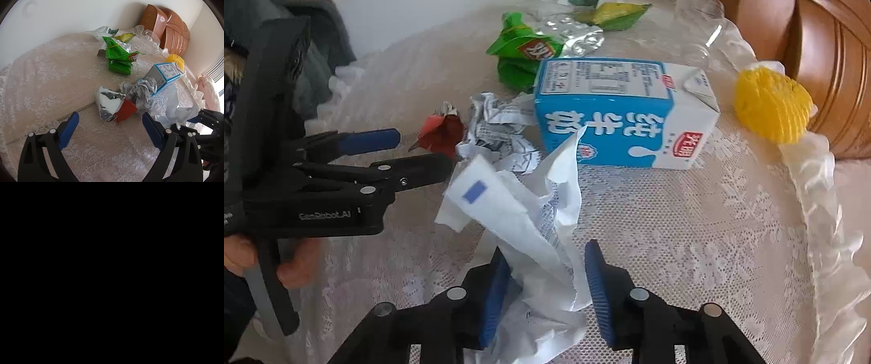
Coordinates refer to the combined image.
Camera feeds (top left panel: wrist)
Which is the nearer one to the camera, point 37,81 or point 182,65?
point 37,81

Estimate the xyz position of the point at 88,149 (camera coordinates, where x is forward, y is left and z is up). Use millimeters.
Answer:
(106, 33, -88)

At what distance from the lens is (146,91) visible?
0.387 feet

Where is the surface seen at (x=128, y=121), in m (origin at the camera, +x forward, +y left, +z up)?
(0.139, -0.032, -0.053)

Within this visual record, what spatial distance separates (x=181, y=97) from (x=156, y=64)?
0.556 feet

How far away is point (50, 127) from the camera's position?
106mm

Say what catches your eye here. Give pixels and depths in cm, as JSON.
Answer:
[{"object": "paper ball", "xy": [141, 92], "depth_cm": 12.1}, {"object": "foil wrapper", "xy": [112, 103], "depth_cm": 11.0}]

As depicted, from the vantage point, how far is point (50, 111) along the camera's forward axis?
0.119 metres

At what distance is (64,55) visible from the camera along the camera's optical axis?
0.188 m

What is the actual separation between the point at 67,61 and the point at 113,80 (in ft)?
0.395

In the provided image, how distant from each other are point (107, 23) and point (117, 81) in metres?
0.309

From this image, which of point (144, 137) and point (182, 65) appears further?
point (182, 65)

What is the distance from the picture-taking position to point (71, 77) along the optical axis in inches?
6.27

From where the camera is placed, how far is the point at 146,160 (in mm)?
108

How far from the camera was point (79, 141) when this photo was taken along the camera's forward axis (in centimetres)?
10.8

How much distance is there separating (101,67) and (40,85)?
0.458 ft

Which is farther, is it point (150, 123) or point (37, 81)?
point (37, 81)

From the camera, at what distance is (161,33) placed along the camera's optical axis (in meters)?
0.352
